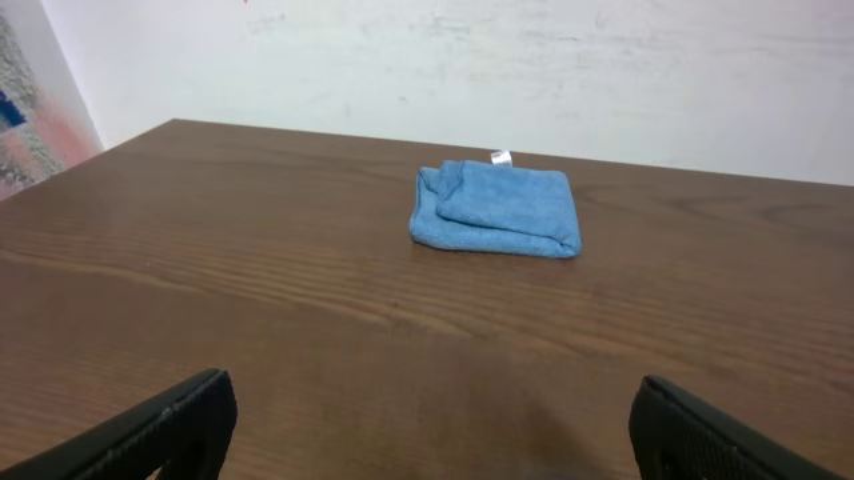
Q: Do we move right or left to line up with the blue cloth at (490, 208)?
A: right
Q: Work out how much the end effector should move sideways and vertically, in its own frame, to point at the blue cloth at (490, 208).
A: right: 5.7 centimeters, then down: 8.3 centimeters
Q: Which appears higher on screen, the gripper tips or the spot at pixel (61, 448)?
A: the gripper tips
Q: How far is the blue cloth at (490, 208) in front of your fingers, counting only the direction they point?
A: 31.8 centimeters
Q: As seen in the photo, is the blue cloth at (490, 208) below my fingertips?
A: no
